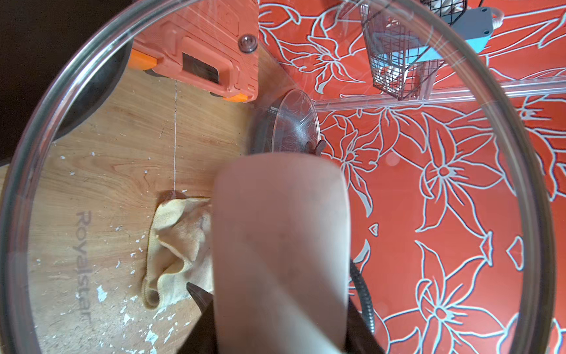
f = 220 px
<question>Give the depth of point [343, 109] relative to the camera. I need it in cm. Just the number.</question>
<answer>89.1</answer>
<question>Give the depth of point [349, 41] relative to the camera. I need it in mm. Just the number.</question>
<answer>554</answer>
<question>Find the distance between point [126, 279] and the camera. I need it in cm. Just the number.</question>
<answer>29.7</answer>
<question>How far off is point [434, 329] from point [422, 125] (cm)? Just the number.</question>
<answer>59.3</answer>
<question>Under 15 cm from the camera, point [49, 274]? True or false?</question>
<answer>False</answer>
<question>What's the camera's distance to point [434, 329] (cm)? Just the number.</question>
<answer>66.7</answer>
